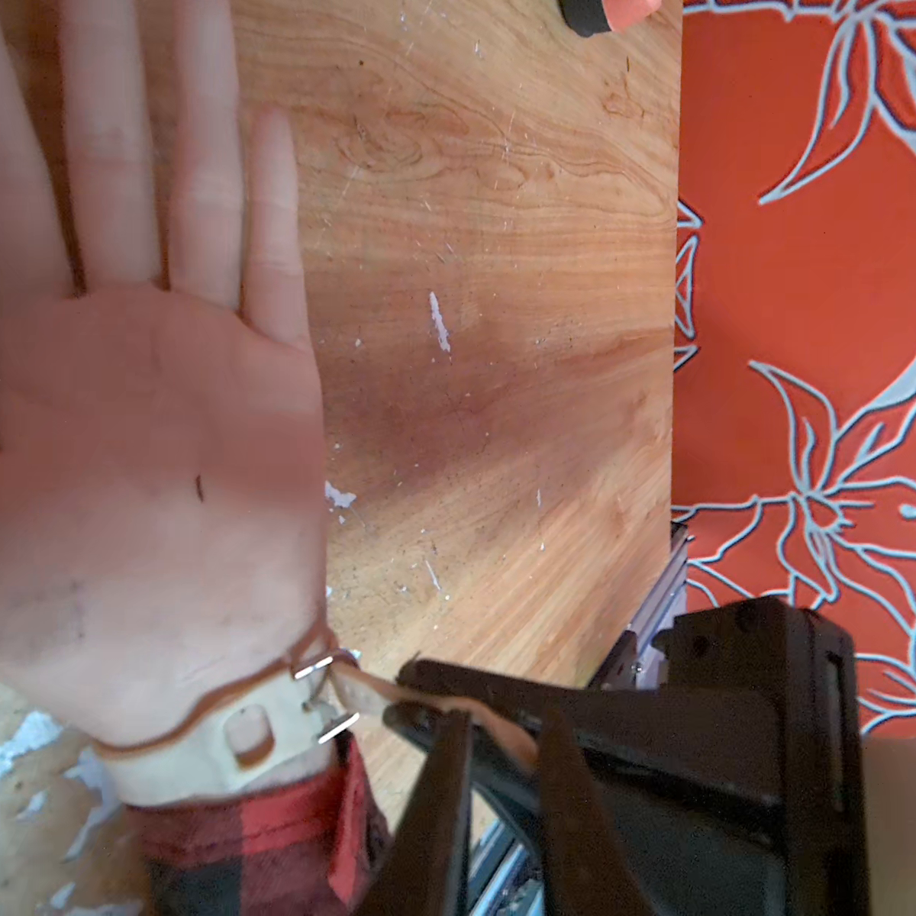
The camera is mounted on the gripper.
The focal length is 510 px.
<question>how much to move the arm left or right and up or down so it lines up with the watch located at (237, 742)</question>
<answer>left by 2.8in, down by 1.6in</answer>
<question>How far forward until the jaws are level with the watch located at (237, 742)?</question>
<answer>about 1.1in</answer>
